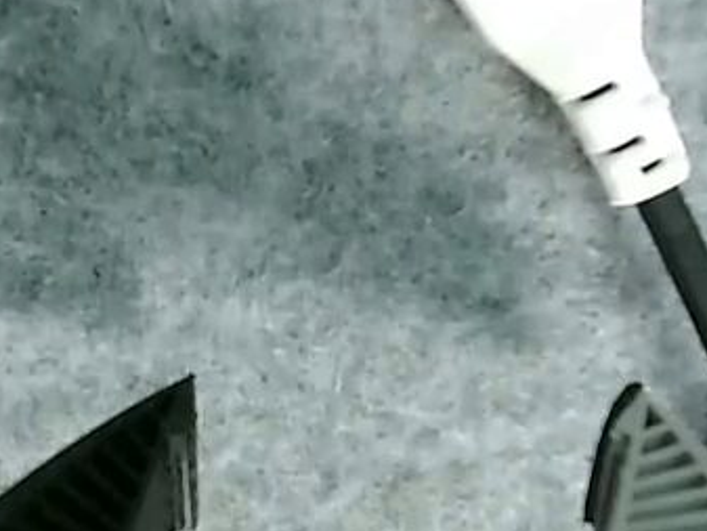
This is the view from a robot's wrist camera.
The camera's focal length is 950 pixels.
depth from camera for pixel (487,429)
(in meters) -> 0.142 meters or so.
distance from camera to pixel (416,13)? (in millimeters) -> Close to 119 millimeters.
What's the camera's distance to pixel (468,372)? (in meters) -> 0.138 meters from the camera.
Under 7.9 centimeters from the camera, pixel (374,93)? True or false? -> False.
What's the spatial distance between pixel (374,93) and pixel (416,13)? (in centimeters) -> It comes to 1.1 centimeters.
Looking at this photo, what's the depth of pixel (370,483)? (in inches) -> Pixel (370,483) sits about 5.6 inches away.
